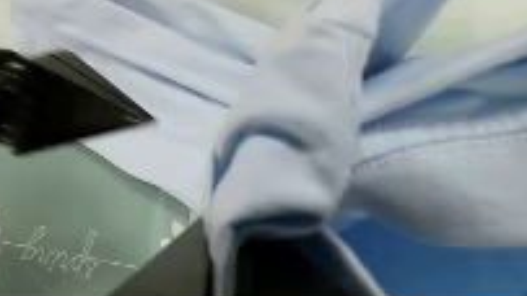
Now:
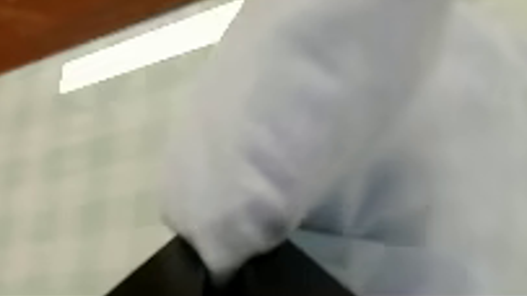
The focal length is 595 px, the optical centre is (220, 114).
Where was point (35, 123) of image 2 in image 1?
out of view
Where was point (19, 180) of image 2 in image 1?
out of view
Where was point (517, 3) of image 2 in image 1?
out of view
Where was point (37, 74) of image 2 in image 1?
out of view
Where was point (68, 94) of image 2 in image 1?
out of view
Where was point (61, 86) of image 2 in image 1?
out of view
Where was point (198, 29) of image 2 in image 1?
out of view
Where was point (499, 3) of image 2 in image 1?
out of view
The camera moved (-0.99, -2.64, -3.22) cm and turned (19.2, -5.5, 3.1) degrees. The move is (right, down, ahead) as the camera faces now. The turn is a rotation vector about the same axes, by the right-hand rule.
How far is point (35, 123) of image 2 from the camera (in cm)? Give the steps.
Same point in image 1: out of view, so can't triangulate
Depth by eye ≈ 77.5 cm
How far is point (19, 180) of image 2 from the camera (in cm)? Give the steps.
Same point in image 1: out of view, so can't triangulate
Depth by eye ≈ 75.7 cm
